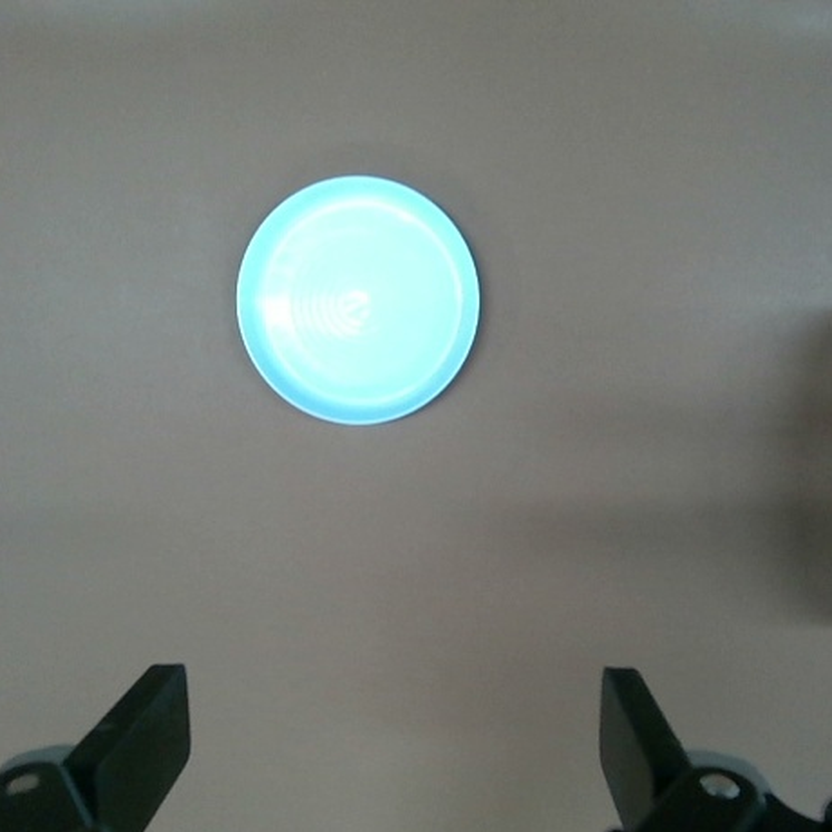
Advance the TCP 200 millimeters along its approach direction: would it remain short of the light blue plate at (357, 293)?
yes
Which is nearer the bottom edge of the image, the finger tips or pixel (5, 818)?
pixel (5, 818)
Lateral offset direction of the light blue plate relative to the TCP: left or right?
left
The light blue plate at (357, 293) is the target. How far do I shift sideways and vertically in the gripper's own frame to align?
left 53 millimeters, up 142 millimeters
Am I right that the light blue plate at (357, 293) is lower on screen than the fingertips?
no
